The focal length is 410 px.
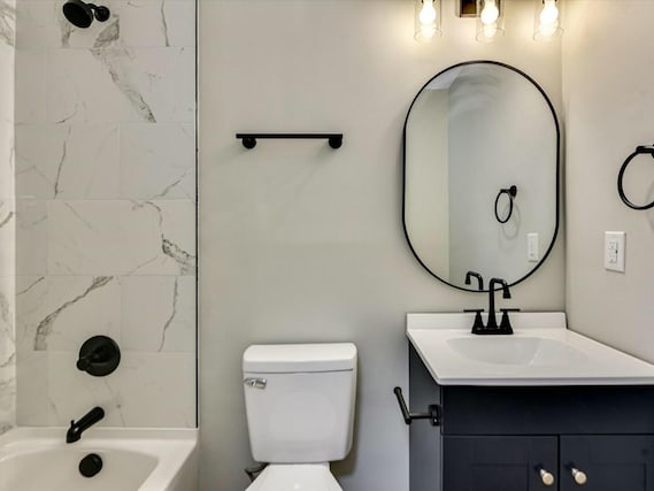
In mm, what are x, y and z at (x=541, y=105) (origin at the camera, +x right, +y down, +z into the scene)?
(843, -550, 1561)

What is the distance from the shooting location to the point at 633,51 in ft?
3.81

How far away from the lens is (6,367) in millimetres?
1561

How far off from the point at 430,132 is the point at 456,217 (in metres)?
0.35

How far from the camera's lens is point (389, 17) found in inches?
61.8

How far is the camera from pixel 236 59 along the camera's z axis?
1.59m

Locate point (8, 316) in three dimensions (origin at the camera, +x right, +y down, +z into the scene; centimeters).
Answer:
(-120, 27, 157)

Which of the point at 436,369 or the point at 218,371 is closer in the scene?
the point at 436,369

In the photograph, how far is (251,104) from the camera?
1593mm

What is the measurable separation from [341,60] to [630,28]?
940 mm

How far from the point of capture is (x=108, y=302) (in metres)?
1.59

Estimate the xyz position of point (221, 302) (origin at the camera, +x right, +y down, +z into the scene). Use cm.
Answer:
(-41, 22, 160)

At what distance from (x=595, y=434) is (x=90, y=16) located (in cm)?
208

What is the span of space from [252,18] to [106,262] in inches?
43.3

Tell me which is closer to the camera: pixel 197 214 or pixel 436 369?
pixel 436 369

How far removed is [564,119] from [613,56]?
311mm

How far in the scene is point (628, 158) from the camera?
1.13 metres

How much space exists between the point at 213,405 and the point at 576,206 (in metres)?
1.58

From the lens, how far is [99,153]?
5.19 feet

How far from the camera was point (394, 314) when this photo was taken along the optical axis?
5.22 feet
